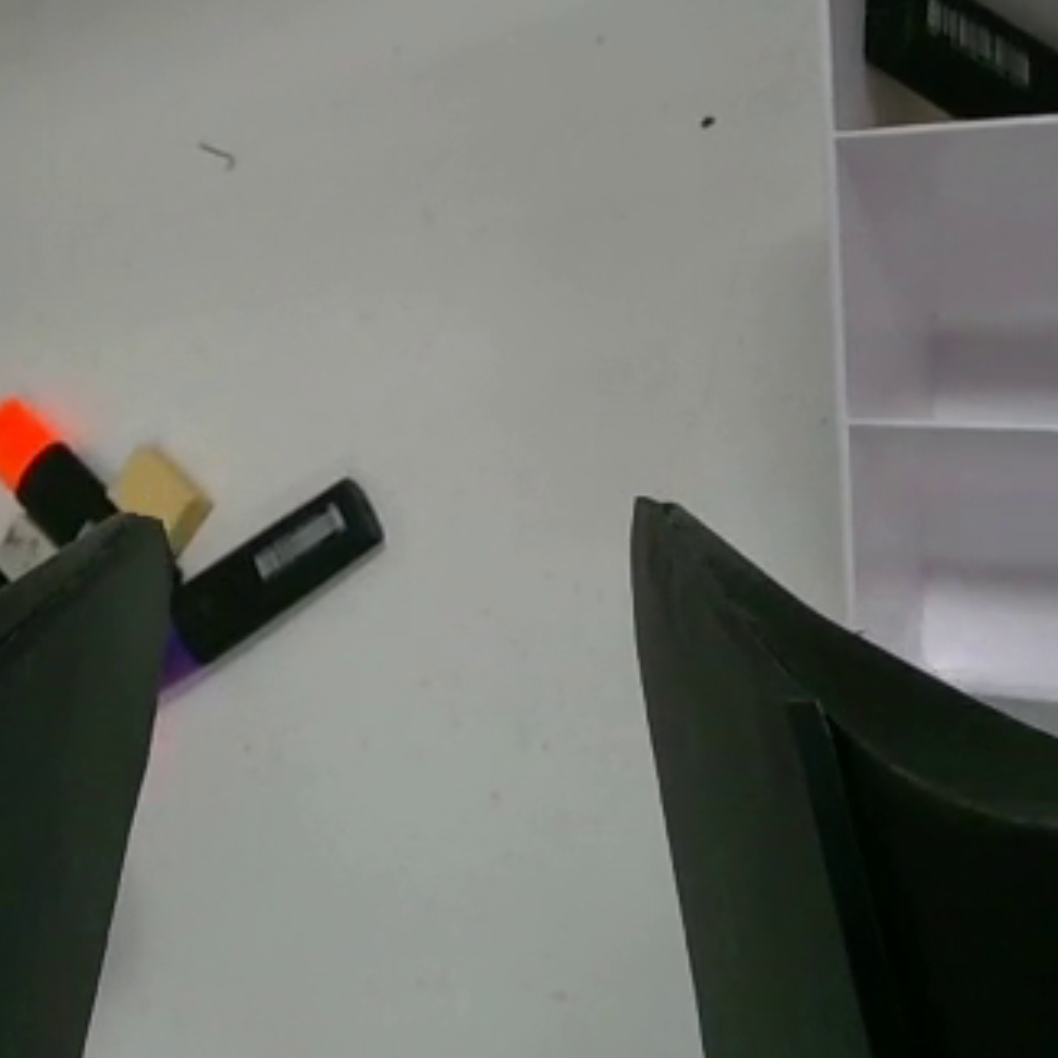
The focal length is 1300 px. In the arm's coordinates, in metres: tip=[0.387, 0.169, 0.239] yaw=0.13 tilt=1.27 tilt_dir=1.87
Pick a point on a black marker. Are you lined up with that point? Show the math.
Black marker: at (977, 44)
Spot straight below the gripper: (839, 695)
Offset right in the picture ≈ 0.063 m
Offset up in the picture ≈ 0.116 m
Picture right, in the arm's axes = (cos(yaw), sin(yaw)) = (cos(0.13), sin(0.13)) = (0.992, 0.130)
Picture up, in the arm's axes = (-sin(yaw), cos(yaw)) = (-0.130, 0.992)
Move = offset right × picture right + offset up × picture up = 0.063 × (0.992, 0.130) + 0.116 × (-0.130, 0.992) = (0.047, 0.123) m
Goal = tip + move = (0.387, 0.169) + (0.047, 0.123) = (0.434, 0.292) m
Length of the move = √(0.047² + 0.123²) = 0.132 m
Lined up (within 0.02 m)? 0.132 ≥ 0.02, so no
